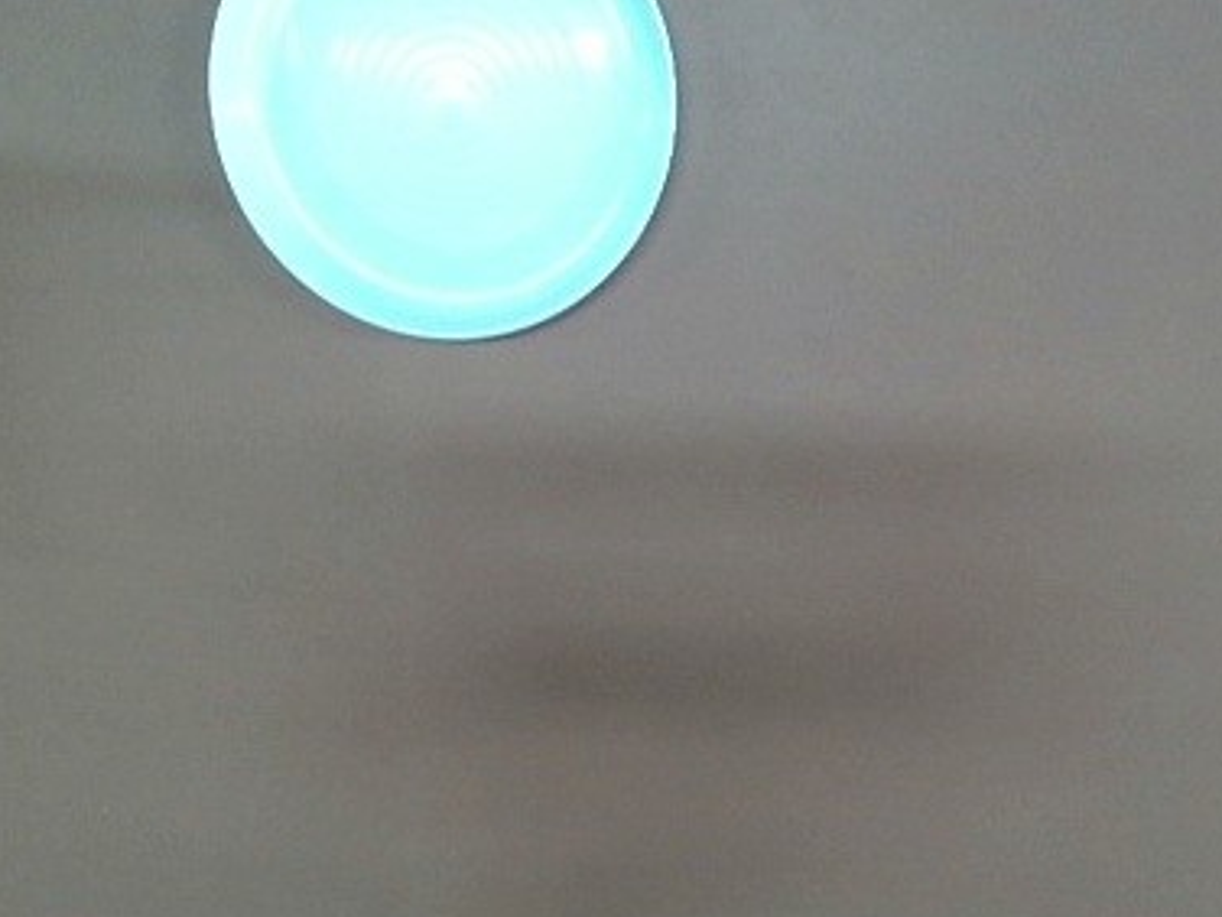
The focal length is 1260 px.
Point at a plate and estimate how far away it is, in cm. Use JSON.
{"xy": [443, 73], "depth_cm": 51.1}
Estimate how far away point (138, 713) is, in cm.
59.3
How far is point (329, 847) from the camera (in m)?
0.614
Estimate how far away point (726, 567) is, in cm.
57.5
